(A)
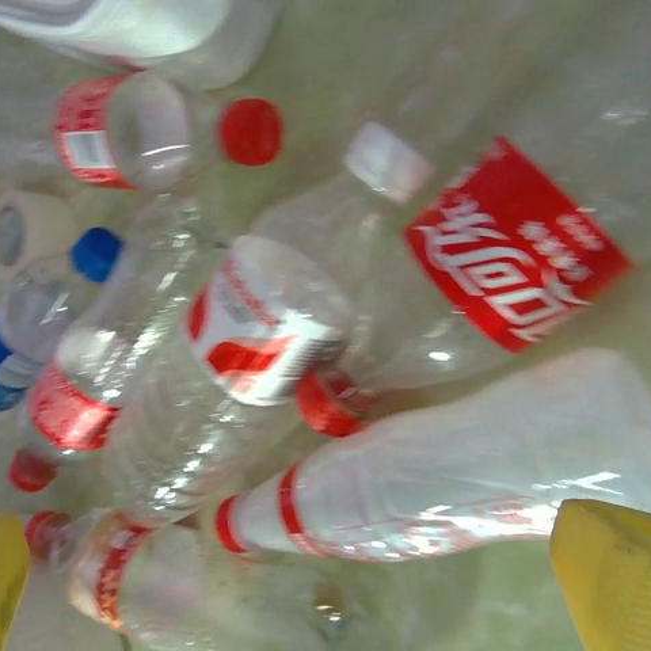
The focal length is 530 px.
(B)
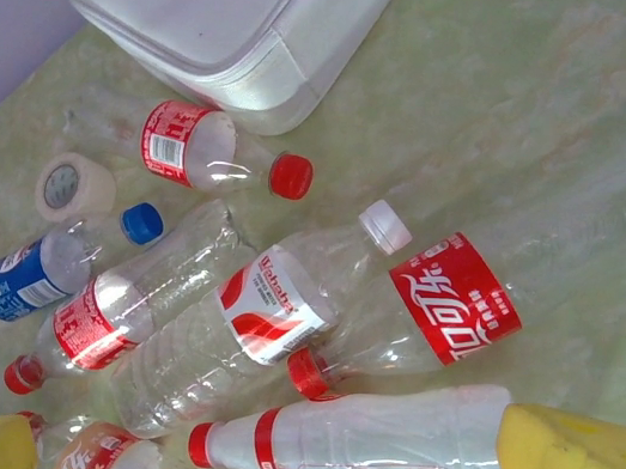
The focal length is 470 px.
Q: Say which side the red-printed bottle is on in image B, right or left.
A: Left
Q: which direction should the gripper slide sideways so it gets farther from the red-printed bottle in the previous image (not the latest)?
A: Left
